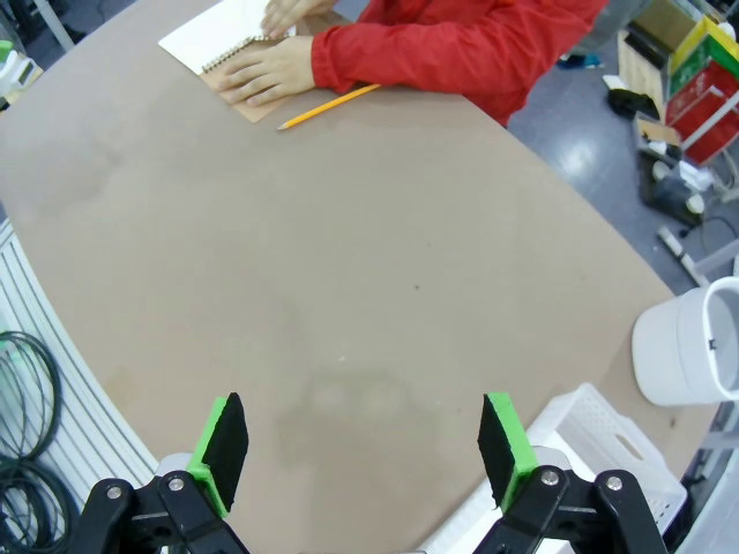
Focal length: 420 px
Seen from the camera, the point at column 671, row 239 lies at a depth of 1.486 m.
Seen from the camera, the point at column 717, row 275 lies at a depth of 1.494 m.
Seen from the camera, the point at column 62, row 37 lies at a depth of 1.521 m.
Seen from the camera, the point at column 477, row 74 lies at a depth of 0.495 m.
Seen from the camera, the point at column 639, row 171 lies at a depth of 1.605 m.
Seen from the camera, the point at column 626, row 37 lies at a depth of 1.852 m.
